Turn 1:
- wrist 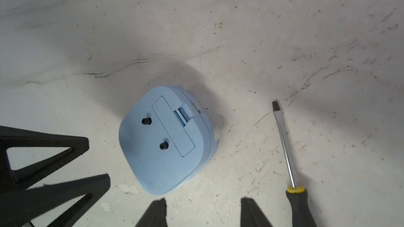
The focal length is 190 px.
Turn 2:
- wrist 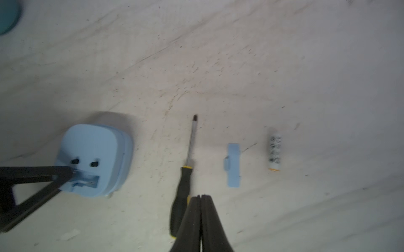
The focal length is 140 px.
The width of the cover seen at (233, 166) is 0.9 inches.
